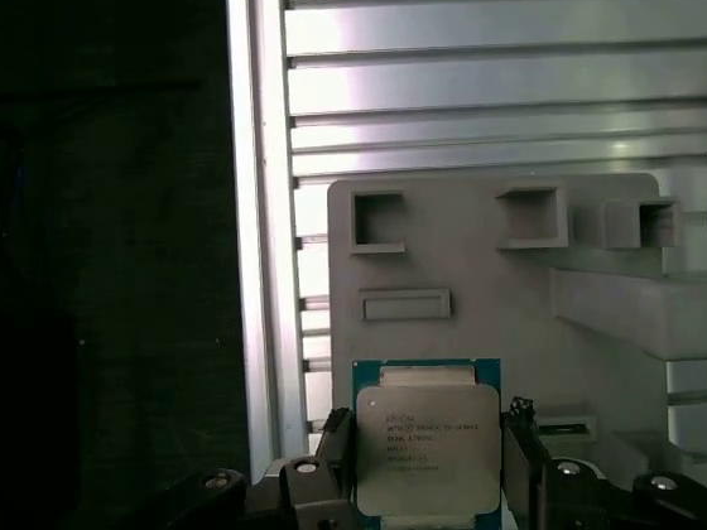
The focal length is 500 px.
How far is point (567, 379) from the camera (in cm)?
32.4
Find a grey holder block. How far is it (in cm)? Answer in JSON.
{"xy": [677, 321], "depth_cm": 18.5}
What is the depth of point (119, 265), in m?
1.152
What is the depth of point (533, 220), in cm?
32.5
